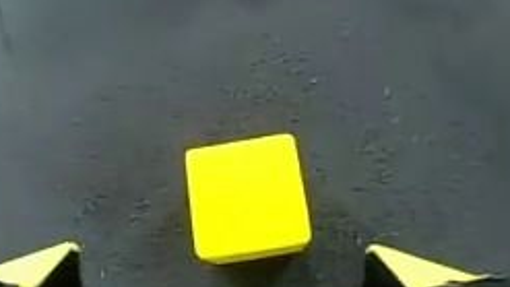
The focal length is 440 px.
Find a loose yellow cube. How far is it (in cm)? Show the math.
Position in the image: (246, 195)
Opposite edges: (236, 140), (256, 258)
Span in the image = sqrt((256 - 236)**2 + (258 - 140)**2) = 120 px
Real span ~ 3.2 cm
Depth = focal length * real span / span in the image = 440 * 3.2 / 120 = 11.7 cm
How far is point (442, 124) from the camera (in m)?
0.14
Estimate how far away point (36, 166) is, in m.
0.16
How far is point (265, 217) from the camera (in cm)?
10.9
